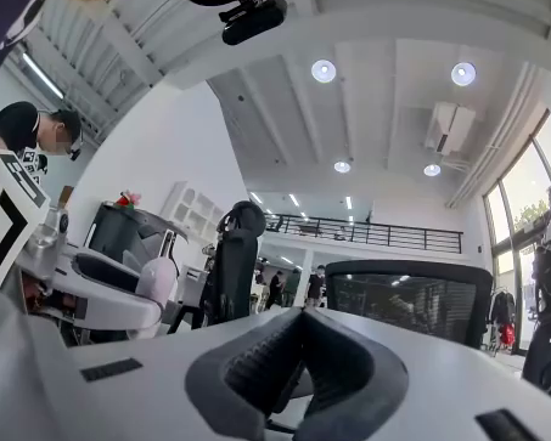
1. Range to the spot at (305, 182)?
6.630 m
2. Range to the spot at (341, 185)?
6.094 m
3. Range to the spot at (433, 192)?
4.744 m
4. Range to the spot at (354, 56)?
3.120 m
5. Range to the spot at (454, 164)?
3.574 m
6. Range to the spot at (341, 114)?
4.693 m
